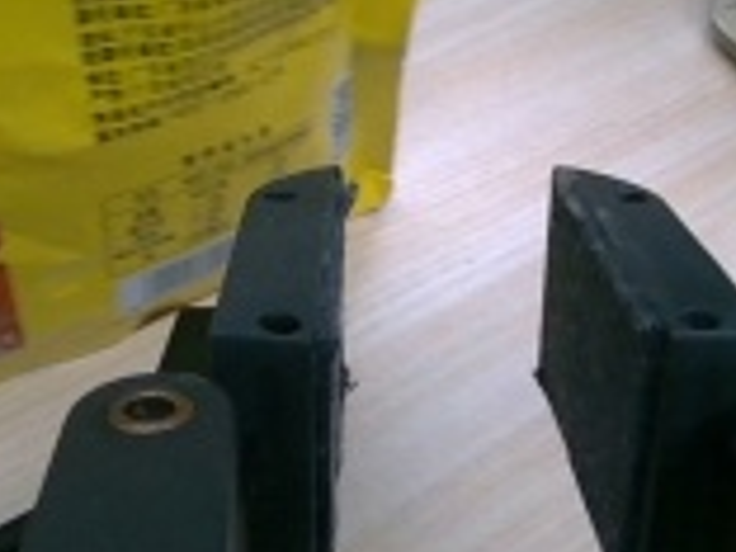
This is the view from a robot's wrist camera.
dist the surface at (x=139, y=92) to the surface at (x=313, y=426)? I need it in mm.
approx. 65 millimeters
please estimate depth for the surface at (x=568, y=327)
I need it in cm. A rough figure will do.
approx. 10 centimeters
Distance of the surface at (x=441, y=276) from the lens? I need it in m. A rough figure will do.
approx. 0.20 meters
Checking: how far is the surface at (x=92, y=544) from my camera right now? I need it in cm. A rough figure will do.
approx. 6 centimeters
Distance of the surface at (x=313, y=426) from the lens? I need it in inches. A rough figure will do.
approx. 3 inches
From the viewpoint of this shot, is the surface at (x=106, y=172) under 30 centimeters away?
yep
